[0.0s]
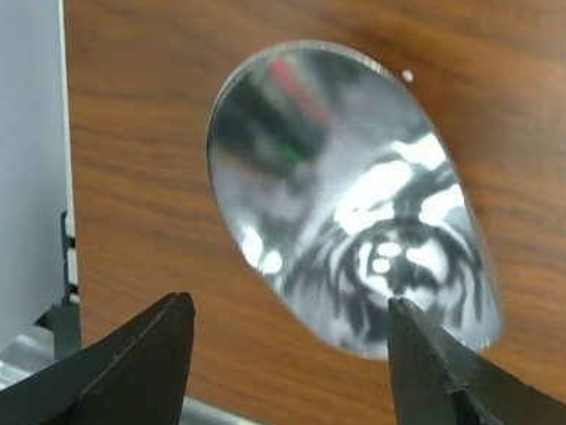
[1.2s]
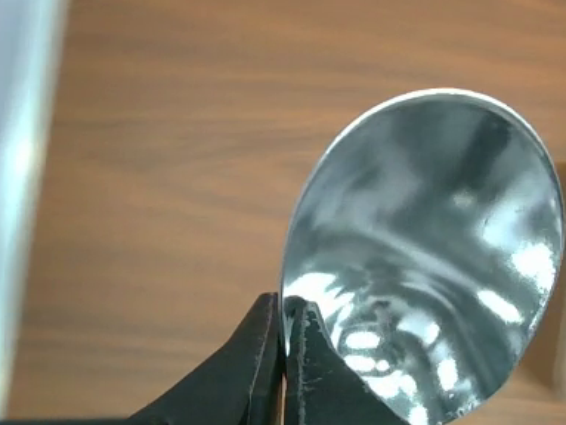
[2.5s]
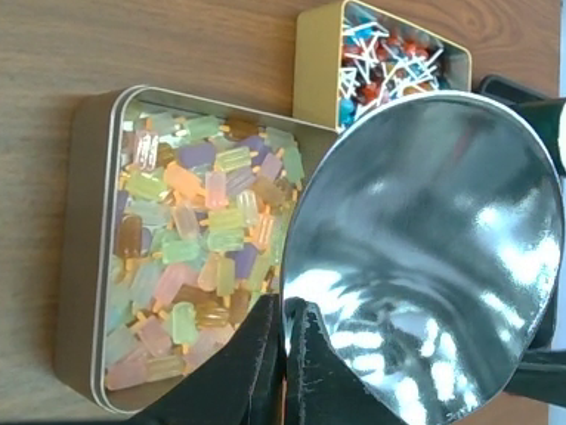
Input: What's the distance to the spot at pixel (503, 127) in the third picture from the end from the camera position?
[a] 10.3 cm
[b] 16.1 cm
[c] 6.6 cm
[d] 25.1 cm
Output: [b] 16.1 cm
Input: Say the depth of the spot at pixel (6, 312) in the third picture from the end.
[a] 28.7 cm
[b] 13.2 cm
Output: [a] 28.7 cm
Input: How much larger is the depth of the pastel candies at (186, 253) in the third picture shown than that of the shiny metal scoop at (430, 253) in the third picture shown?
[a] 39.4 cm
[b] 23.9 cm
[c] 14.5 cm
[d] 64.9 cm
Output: [b] 23.9 cm
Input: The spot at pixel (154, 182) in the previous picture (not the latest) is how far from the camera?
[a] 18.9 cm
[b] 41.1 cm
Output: [b] 41.1 cm
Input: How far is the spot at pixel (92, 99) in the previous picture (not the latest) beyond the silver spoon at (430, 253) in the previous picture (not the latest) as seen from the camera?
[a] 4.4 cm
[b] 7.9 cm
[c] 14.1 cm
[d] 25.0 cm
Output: [d] 25.0 cm
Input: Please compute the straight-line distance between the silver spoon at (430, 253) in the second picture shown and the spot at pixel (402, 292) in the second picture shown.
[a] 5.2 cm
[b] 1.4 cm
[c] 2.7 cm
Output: [b] 1.4 cm
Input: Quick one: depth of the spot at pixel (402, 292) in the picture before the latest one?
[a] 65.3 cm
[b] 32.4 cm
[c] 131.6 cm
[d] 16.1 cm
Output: [d] 16.1 cm
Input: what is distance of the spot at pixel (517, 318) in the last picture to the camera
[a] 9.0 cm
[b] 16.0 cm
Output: [b] 16.0 cm
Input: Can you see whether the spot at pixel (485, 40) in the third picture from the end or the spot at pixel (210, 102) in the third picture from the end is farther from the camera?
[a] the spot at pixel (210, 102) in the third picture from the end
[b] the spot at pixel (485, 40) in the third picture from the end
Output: [a] the spot at pixel (210, 102) in the third picture from the end
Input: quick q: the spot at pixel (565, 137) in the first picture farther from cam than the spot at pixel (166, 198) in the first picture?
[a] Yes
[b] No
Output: [b] No
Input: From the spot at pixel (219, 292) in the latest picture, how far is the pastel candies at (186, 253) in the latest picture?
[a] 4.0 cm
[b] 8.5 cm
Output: [a] 4.0 cm
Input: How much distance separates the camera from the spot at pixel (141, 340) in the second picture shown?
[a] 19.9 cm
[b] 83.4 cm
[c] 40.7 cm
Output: [c] 40.7 cm
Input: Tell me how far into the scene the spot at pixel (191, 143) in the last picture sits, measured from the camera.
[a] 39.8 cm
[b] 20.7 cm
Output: [a] 39.8 cm
